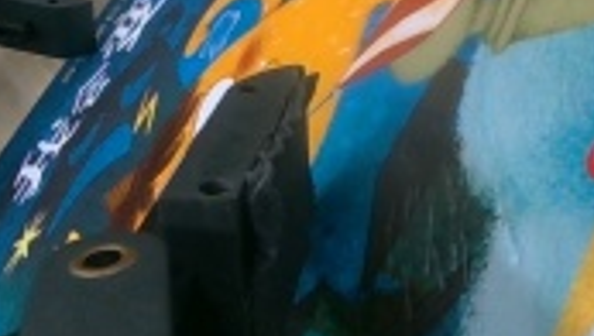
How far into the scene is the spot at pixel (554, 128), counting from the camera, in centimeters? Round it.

8

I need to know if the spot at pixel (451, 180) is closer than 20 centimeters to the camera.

Yes

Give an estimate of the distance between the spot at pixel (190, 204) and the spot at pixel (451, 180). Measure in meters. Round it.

0.03

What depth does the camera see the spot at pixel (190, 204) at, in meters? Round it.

0.08

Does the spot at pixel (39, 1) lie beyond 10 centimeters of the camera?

Yes

